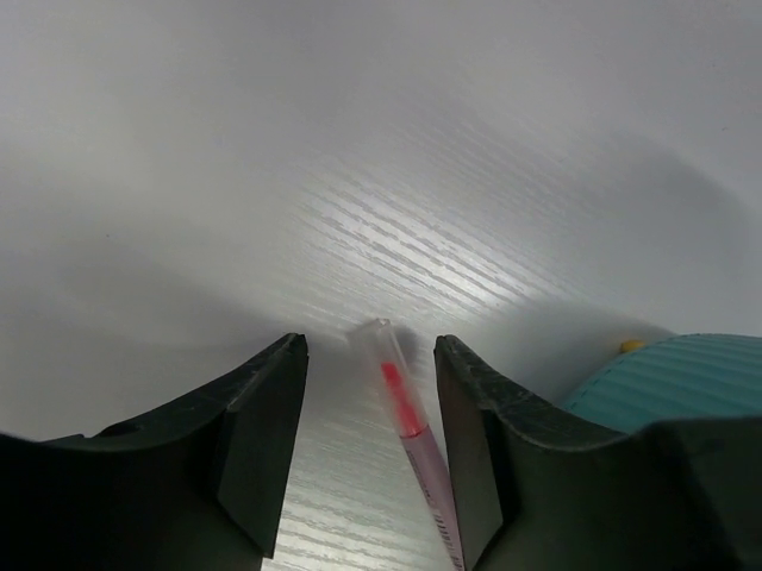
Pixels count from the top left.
1. How far am I from the pink pen, measured at the fingertips? Give it in centimetres. Use a full sentence.
The pink pen sits 0.7 cm from the gripper's fingertips.
